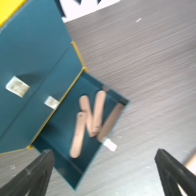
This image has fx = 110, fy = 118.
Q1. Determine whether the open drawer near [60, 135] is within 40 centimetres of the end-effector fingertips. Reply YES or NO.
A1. YES

